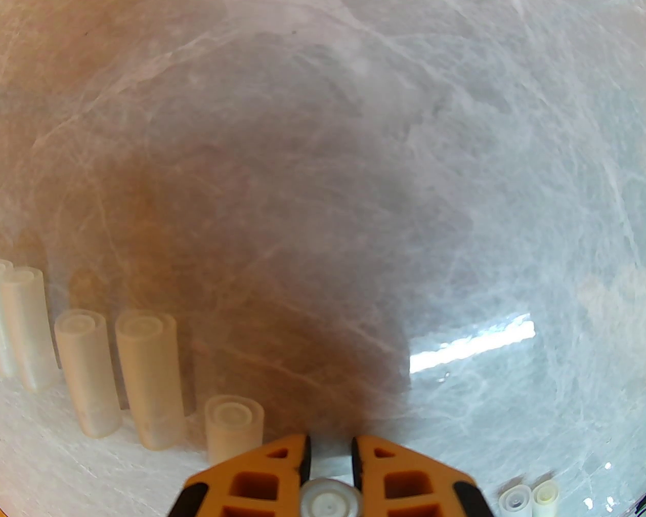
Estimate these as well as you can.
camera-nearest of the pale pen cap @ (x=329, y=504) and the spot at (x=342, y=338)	The pale pen cap @ (x=329, y=504).
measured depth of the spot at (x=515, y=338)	83 mm.
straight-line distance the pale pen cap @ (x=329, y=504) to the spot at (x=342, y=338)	40 mm.
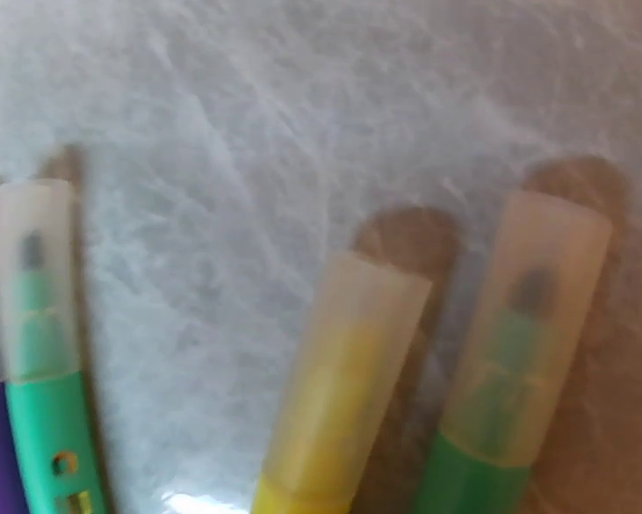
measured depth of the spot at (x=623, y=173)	79 mm.
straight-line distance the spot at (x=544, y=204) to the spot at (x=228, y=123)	52 mm.
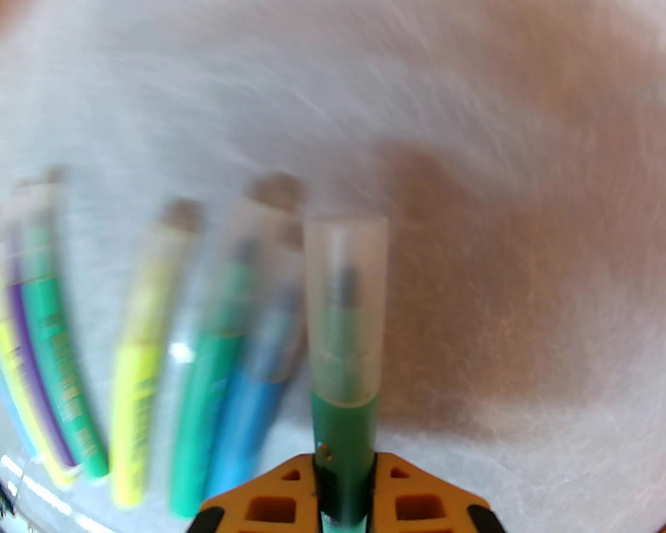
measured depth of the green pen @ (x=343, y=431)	66 mm.
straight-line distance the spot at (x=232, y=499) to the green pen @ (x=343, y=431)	30 mm.
